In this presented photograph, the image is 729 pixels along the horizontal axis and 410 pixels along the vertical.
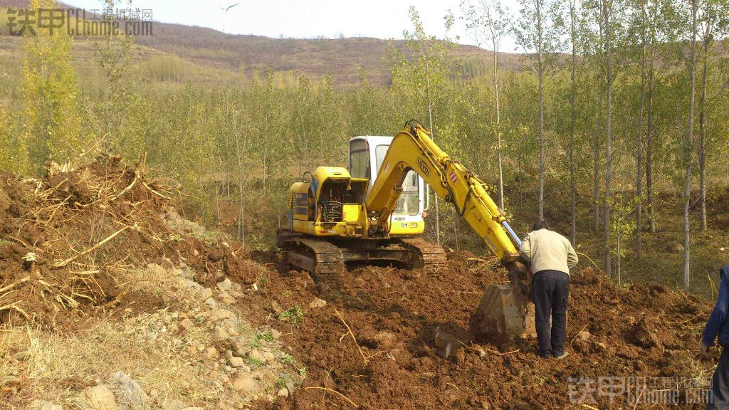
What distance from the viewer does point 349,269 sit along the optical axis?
38.4 feet

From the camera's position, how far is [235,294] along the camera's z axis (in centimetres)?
885

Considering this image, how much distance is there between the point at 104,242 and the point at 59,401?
3.04 m

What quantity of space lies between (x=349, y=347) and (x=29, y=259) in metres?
3.91

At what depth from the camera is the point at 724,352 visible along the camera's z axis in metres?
4.52

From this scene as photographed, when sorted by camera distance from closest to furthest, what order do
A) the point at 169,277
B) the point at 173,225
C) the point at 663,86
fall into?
the point at 169,277 → the point at 173,225 → the point at 663,86

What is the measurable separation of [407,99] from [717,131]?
12191 mm

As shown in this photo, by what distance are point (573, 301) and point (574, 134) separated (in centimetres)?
1937

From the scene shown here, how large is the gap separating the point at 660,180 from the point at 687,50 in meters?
5.82

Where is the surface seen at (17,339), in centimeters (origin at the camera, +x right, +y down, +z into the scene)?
(-323, 126, 498)

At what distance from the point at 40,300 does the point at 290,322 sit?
3538 millimetres

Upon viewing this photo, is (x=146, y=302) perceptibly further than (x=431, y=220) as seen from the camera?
No

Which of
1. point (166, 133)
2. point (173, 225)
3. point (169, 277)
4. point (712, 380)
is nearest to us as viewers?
point (712, 380)

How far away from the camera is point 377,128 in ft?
100.0

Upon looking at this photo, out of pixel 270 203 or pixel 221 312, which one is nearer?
pixel 221 312

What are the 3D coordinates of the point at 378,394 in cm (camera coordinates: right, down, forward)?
(15, 201, 567)

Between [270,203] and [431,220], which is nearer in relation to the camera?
[431,220]

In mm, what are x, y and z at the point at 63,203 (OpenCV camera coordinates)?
(-4299, -25, 7629)

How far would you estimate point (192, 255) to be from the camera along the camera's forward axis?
9.42 meters

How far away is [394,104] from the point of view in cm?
3331

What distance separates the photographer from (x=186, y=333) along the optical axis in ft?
20.7

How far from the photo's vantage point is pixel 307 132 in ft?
103

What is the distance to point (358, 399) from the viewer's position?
5641 mm
